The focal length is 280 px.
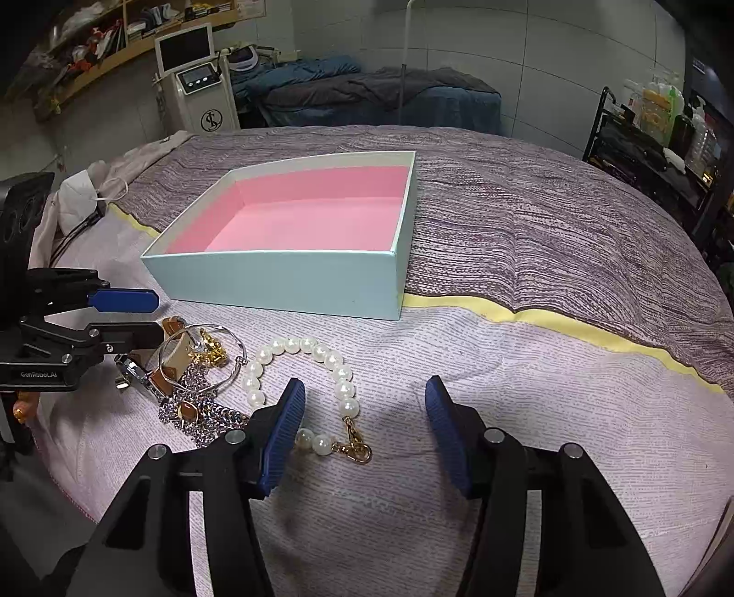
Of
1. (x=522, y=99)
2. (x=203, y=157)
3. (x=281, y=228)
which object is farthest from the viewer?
(x=522, y=99)

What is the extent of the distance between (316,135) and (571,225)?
17.60 inches

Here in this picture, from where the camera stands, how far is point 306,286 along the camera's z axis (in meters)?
0.152

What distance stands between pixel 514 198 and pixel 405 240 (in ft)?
0.535

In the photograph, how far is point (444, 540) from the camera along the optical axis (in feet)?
0.264

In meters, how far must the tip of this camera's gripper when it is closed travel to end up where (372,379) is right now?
0.008

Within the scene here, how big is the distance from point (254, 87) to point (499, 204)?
177.8cm

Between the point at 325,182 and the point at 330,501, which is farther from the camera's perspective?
the point at 325,182

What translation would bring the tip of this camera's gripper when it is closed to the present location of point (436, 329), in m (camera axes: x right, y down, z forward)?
(0.037, -0.026, 0.020)

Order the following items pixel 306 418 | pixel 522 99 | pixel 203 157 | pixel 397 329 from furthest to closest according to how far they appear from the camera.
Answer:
pixel 522 99 > pixel 203 157 > pixel 397 329 > pixel 306 418

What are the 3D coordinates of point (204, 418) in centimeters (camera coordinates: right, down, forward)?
(-8.8, 5.9, 12.6)

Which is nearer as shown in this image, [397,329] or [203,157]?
[397,329]

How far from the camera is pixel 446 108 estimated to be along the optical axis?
0.732 meters

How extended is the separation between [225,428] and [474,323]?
5.68 inches

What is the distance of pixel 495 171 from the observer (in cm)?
27.6

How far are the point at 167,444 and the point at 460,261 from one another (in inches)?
8.70

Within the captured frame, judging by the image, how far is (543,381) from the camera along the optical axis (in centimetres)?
11.9

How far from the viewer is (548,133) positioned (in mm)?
889

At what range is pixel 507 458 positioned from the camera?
2.46 inches

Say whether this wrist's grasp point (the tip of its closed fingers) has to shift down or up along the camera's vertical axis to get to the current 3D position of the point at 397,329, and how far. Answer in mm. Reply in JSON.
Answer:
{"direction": "up", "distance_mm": 25}

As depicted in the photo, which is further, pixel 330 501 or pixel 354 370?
pixel 354 370

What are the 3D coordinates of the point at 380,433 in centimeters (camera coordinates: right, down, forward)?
(0.6, 5.5, 11.8)

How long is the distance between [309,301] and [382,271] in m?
0.052

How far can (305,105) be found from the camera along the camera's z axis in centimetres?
104.9

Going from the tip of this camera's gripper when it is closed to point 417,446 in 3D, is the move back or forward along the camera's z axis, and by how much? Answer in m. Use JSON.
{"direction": "back", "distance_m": 0.018}

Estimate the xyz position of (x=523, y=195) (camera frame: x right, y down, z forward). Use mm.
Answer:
(160, -116, 238)

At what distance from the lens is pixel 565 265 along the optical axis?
17.0 cm
